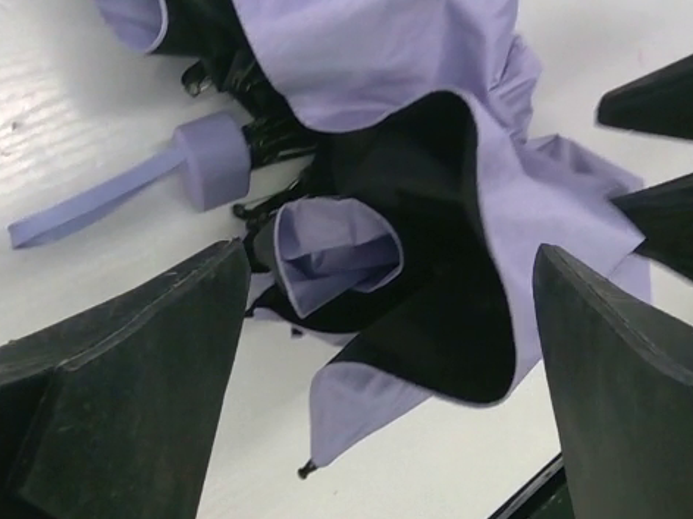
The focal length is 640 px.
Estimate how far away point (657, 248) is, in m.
0.216
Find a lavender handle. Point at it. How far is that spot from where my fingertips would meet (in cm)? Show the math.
Where the fingertips would meet: at (392, 254), depth ≈ 14.9 cm
Lavender handle: at (212, 159), depth ≈ 25.5 cm
Ahead = object depth - fingertip depth = 25.5 - 14.9 = 10.6 cm
Right of the fingertips ≈ -7.6 cm
Down from the fingertips ≈ -2.6 cm
Distance = √(ahead² + right² + down²) = √(10.6² + (-7.6)² + (-2.6)²) = 13.3 cm
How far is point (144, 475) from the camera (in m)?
0.095
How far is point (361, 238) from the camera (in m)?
0.225
